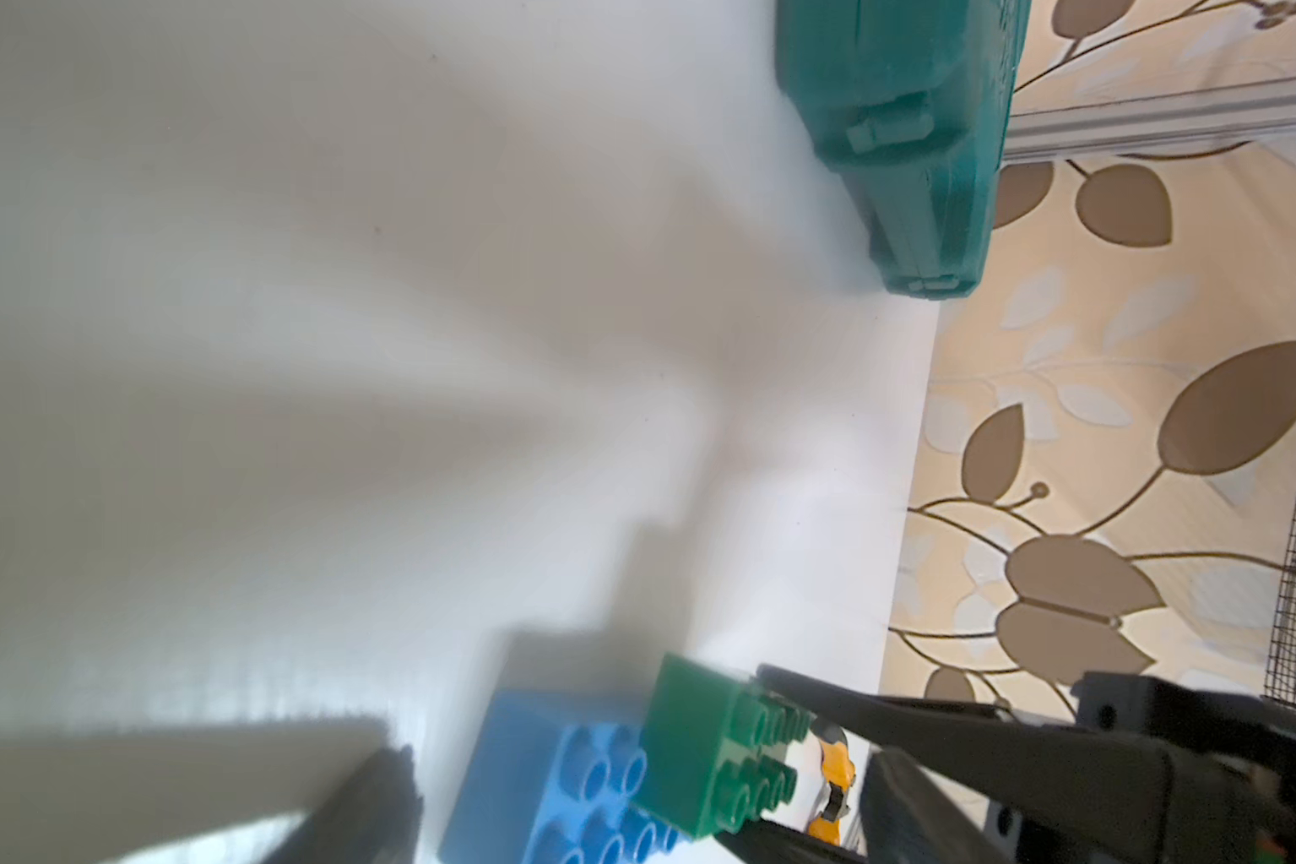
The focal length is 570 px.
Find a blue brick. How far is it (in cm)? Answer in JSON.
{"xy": [543, 832], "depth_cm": 10.4}
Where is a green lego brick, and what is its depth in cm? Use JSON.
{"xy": [718, 730], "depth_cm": 12.8}
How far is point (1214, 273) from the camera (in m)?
0.546
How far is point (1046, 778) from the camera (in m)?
0.117
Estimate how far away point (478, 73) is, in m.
0.089
